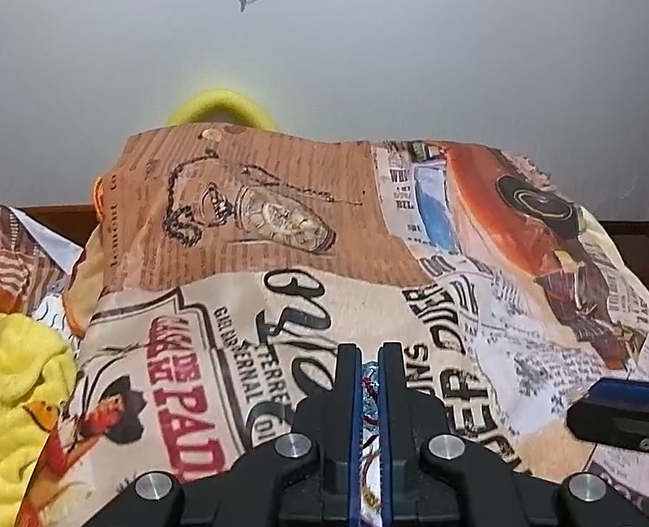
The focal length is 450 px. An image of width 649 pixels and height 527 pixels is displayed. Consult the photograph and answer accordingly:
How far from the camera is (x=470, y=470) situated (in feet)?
0.233

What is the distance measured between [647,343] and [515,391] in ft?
0.726

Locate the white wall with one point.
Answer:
(482, 28)

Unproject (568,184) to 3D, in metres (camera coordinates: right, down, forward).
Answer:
(1.026, -0.330, 1.688)

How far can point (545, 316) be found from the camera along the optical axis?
483 millimetres

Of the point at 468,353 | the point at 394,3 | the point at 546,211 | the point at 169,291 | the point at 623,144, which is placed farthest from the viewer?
the point at 623,144

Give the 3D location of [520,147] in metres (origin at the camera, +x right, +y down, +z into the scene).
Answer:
(0.730, -0.437, 1.543)

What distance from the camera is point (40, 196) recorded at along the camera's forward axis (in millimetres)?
1312

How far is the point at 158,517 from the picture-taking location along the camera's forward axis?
62 mm

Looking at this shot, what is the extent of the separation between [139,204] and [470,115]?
1.253 m

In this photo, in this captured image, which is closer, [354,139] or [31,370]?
[31,370]

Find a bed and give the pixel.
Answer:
[299,241]

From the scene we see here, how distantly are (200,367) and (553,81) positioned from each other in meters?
1.602

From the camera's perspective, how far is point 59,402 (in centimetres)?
36.8

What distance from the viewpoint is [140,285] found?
0.452 meters

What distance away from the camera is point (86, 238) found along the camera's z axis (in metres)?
0.772

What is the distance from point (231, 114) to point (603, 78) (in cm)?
140.3

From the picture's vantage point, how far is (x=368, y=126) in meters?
1.408

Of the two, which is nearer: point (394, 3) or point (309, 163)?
point (309, 163)
